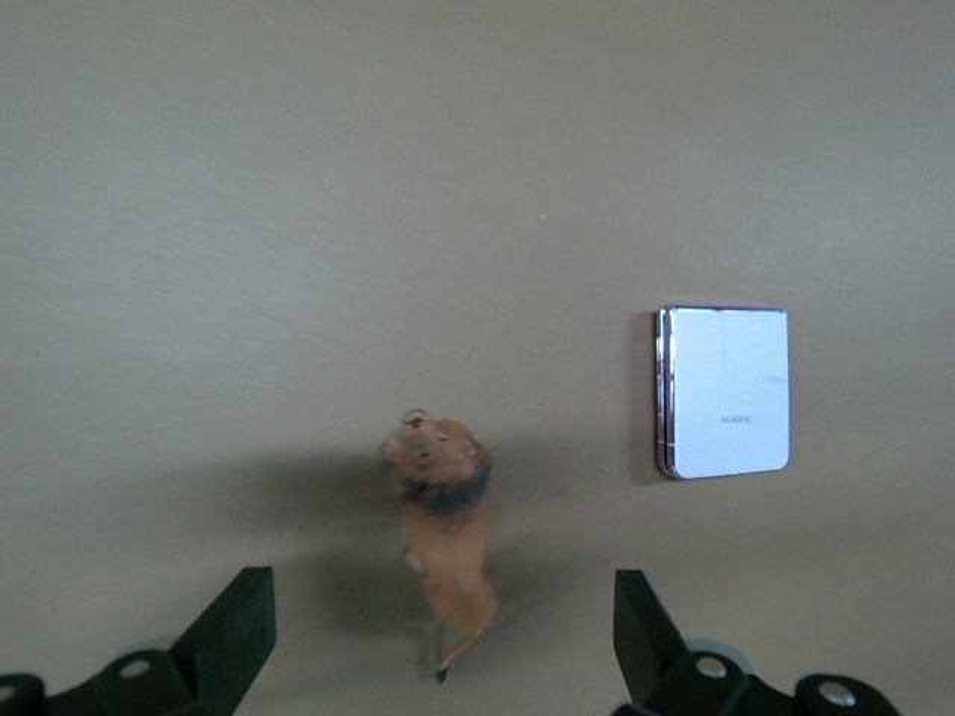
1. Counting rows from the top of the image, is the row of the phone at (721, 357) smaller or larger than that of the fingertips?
smaller
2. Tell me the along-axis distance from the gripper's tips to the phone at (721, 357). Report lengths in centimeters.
13.9 cm
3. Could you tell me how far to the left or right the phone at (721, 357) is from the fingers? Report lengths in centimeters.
right: 13.4 cm
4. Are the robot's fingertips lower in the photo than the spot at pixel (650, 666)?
no
